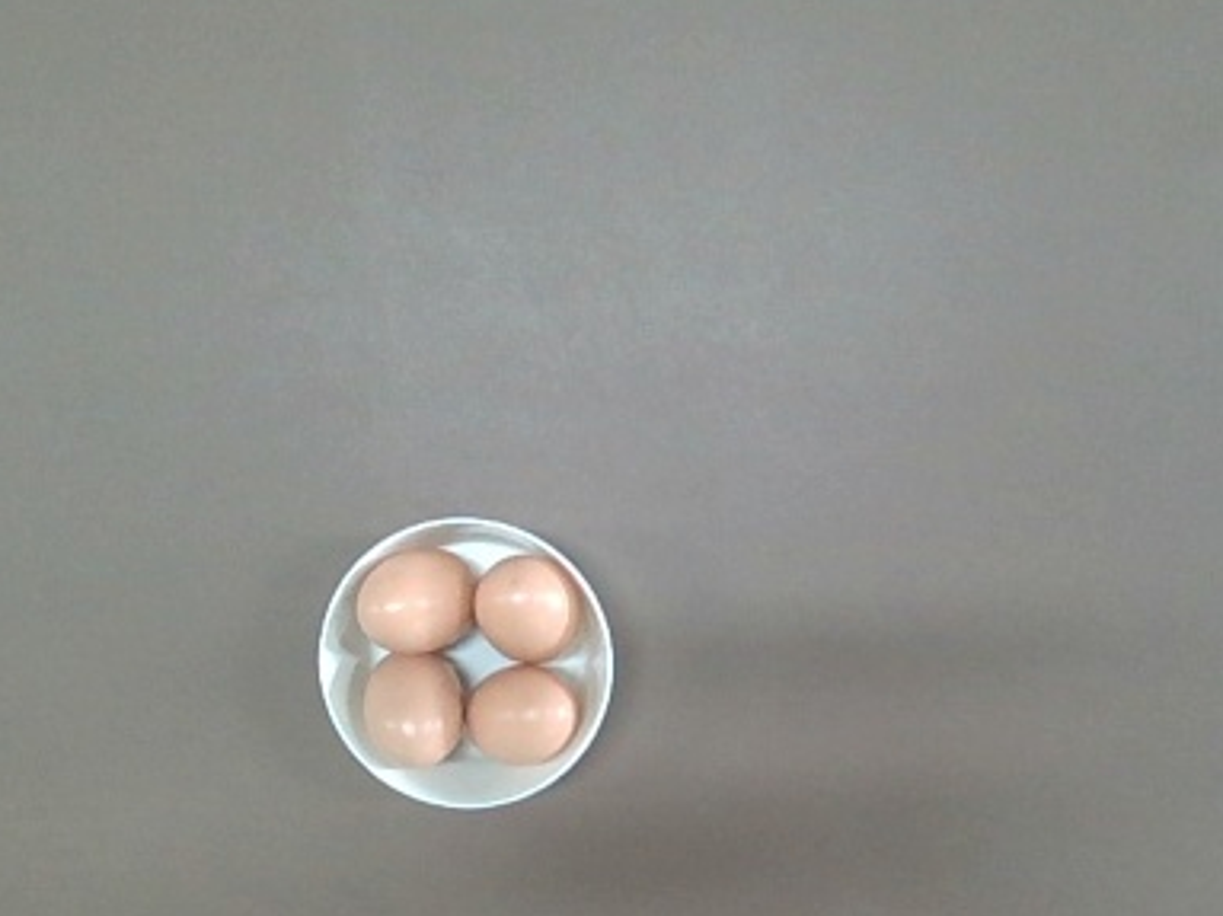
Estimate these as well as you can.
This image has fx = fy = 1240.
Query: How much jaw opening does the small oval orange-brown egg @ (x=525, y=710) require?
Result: Around 45 millimeters
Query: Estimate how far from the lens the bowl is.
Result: Around 515 millimeters
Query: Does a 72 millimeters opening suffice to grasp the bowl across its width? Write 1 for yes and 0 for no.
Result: 0
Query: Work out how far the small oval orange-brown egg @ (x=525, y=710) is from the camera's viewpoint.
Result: Around 503 millimeters
